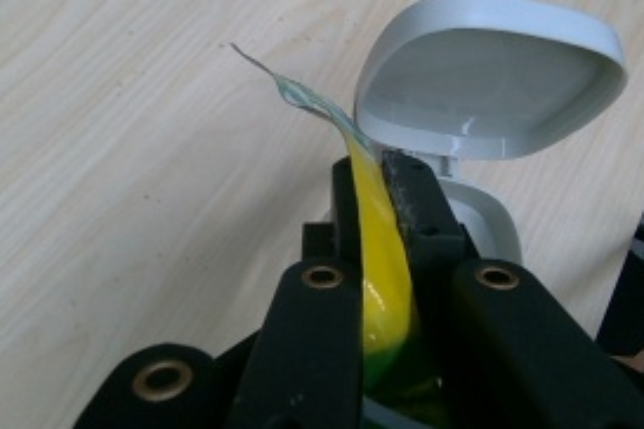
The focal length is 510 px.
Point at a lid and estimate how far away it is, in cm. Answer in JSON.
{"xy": [494, 74], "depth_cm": 15.8}
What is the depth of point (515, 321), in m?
0.062
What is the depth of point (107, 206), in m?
0.267
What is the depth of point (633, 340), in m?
0.387
